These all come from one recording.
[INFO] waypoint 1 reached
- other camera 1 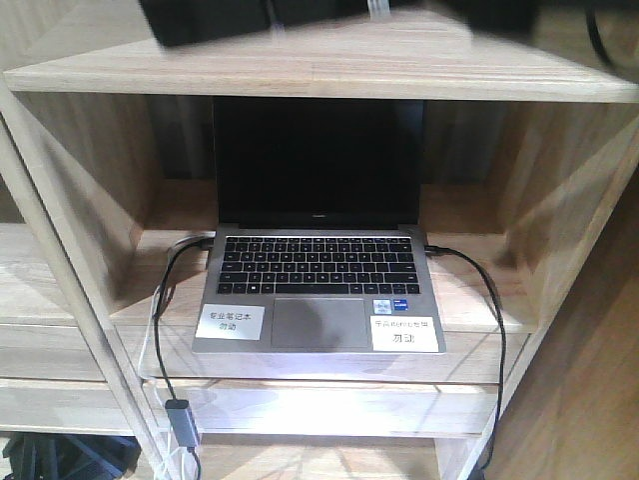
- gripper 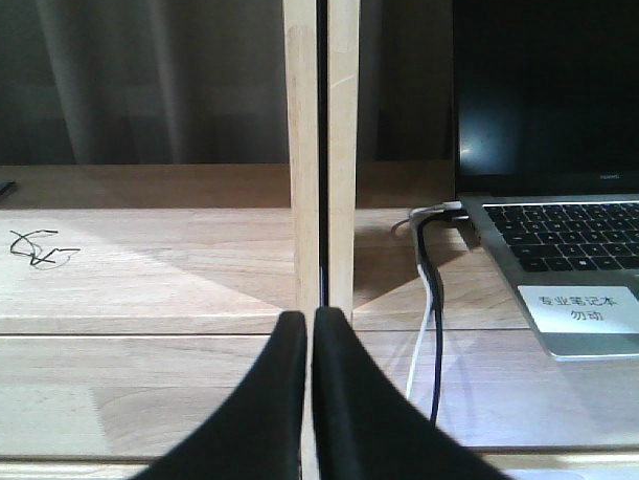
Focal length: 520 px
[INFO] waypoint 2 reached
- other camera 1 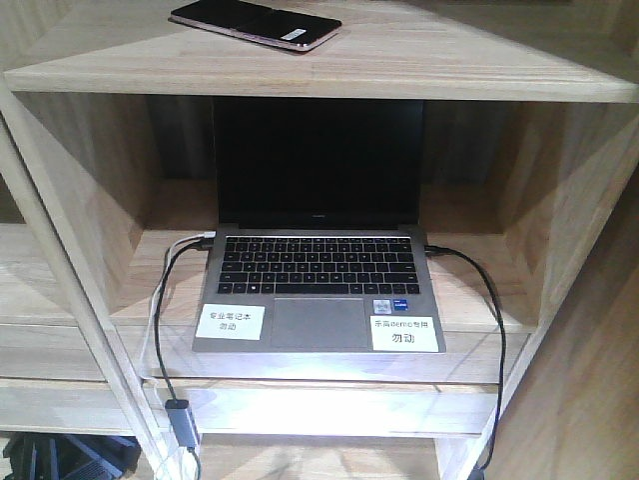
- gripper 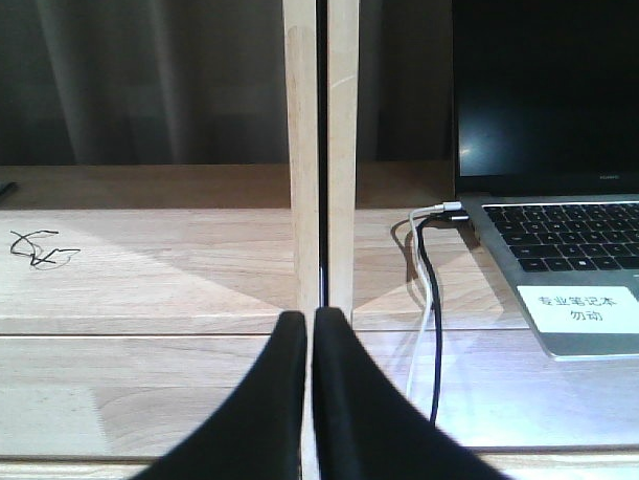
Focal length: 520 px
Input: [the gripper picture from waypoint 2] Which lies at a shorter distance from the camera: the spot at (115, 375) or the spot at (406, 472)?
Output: The spot at (406, 472)
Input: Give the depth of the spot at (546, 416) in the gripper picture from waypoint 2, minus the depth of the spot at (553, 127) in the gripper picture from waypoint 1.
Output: -2.9 in
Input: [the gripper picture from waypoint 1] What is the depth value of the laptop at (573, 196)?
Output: Approximately 20.3 in
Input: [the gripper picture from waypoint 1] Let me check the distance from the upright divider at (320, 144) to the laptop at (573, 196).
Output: Approximately 12.4 in
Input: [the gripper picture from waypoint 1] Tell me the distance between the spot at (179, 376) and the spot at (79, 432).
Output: Approximately 4.5 in
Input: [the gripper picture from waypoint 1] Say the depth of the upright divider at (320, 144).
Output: Approximately 12.8 in
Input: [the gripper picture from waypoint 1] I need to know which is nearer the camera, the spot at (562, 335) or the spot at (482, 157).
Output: The spot at (562, 335)
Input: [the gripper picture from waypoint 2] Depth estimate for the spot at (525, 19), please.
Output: Approximately 19.8 in
